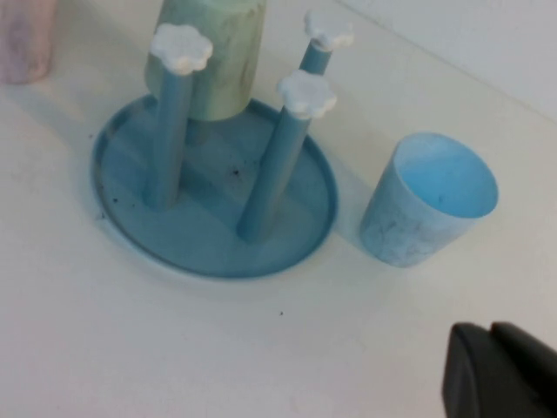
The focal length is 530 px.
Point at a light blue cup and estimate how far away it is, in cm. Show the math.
Location: (438, 187)
Endpoints: (401, 267), (462, 144)
Apparent span = sqrt((462 - 401)^2 + (267 - 144)^2) = 137 px
True span: about 10.1 cm
Depth = focal length * true span / apparent span = 530 * 10.1 / 137 = 39.1 cm
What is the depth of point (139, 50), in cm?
47.2
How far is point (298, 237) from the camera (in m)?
0.40
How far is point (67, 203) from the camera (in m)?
0.36
